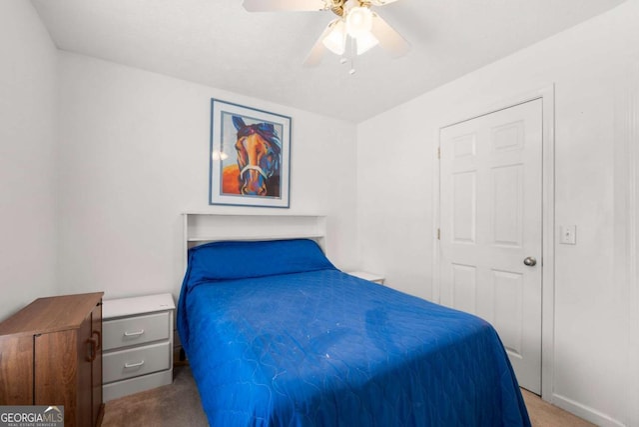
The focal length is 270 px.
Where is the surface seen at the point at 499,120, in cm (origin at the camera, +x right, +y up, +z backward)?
(140, 72, -212)

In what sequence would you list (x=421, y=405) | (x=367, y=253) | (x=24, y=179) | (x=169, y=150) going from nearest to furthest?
1. (x=421, y=405)
2. (x=24, y=179)
3. (x=169, y=150)
4. (x=367, y=253)

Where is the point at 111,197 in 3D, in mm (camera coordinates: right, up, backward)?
(-1660, 127, -2182)

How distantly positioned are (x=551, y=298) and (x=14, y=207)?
3210 mm

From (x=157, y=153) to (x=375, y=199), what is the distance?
2290mm

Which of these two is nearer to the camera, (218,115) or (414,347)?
(414,347)

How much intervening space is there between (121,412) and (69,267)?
1.09 metres

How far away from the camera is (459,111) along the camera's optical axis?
7.85 ft

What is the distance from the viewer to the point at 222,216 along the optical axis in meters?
2.64

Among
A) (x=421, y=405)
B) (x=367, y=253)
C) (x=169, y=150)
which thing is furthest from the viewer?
(x=367, y=253)

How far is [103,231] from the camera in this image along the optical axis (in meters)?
2.14

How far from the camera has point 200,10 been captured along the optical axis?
5.36 ft

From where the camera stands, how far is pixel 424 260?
8.83 feet

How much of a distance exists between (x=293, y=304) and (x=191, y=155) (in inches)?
66.1

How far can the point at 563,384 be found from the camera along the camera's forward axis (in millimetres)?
1770

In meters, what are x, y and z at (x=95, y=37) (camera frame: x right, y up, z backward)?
(-1.55, 1.21, -1.89)

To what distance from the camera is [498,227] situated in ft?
7.00

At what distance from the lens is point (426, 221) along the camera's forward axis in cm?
267

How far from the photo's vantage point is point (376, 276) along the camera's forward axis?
3141 mm

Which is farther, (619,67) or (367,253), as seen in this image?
(367,253)

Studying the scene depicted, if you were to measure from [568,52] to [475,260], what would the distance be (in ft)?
5.11

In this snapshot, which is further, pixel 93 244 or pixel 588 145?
pixel 93 244

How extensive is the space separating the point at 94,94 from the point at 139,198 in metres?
0.85
